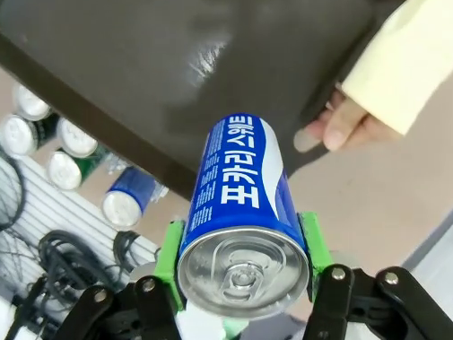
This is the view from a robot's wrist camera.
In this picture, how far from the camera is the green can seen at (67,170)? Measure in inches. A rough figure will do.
13 inches.
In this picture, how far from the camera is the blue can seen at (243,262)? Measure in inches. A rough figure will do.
4 inches.
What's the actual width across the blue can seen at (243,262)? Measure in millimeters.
44 millimeters.
